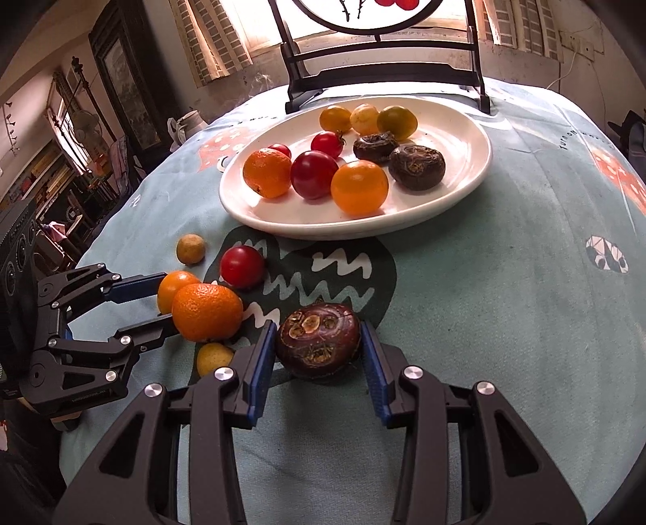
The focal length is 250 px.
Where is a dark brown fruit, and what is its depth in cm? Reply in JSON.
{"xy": [317, 341], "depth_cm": 10.4}
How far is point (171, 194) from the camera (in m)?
0.301
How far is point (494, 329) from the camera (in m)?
0.103
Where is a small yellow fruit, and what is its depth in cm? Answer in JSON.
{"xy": [214, 356], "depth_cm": 12.0}
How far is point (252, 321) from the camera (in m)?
0.153
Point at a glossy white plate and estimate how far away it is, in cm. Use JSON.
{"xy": [447, 130], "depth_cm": 20.8}
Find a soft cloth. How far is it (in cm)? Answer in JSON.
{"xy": [521, 288], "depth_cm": 10.9}
